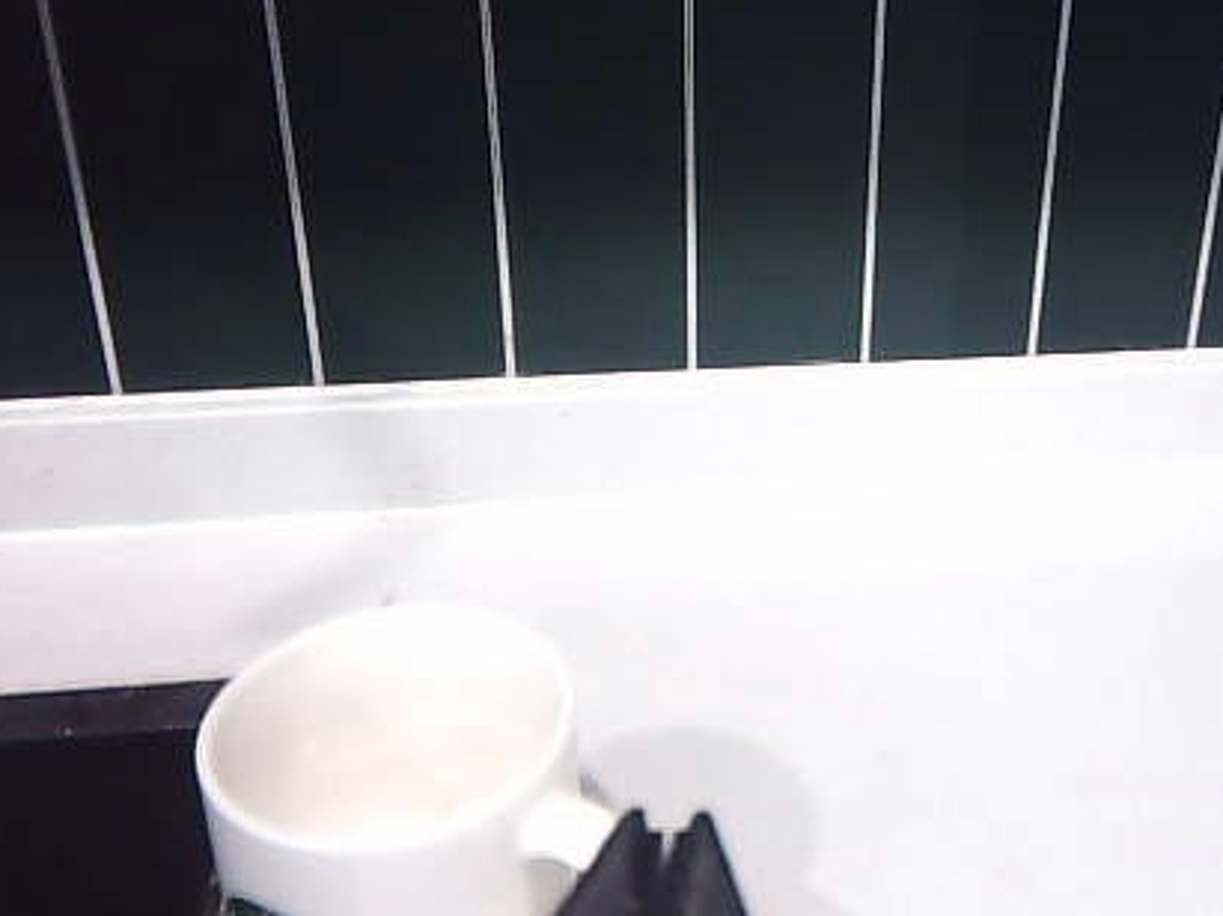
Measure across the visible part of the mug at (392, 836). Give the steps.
Physical span ≈ 8.1 cm
Edge pixels: (221, 891), (576, 778)
Span in pixels = √((576 - 221)² + (891 - 778)²) = 373 px
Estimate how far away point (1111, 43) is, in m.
0.561
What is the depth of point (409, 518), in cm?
57.6
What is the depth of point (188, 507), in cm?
56.0
